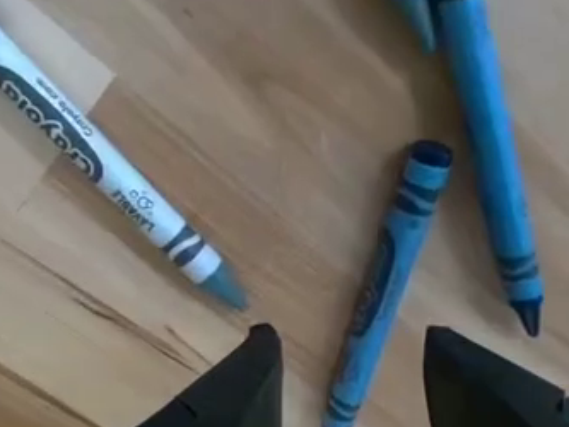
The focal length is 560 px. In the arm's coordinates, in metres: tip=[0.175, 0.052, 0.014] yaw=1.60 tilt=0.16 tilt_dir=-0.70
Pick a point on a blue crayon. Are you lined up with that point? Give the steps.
Blue crayon: at (376, 296)
Going straight down, the gripper lands at: (365, 286)
Offset right in the image: about 0.002 m
Offset up in the image: about -0.002 m
Image right, in the arm's axes = (cos(yaw), sin(yaw)) = (cos(1.60), sin(1.60)) = (-0.029, 1.000)
Image up, in the arm's axes = (-sin(yaw), cos(yaw)) = (-1.000, -0.029)
Move = offset right * image right + offset up * image up = 0.002 * (-0.029, 1.000) + (-0.002) * (-1.000, -0.029) = (0.002, 0.002) m
New position = tip + move = (0.175, 0.052) + (0.002, 0.002) = (0.177, 0.054) m
Length of the move = sqrt(0.002^2 + 0.002^2) = 0.003 m
Lined up (within 0.02 m)? 0.003 < 0.02, so yes
